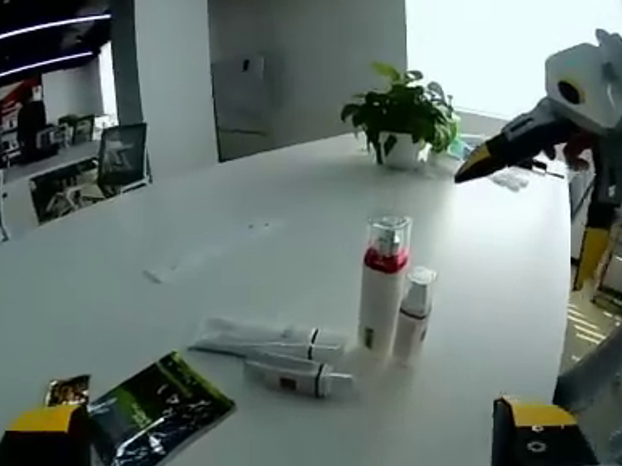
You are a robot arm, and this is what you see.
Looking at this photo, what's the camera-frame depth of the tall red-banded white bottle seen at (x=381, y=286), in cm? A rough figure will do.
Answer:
33
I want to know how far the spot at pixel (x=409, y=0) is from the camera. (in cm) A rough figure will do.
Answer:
215
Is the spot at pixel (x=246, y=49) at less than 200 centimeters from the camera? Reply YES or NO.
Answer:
NO
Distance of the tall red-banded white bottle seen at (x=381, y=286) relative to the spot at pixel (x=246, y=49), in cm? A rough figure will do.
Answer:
369
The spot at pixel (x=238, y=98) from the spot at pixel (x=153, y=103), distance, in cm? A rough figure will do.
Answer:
117
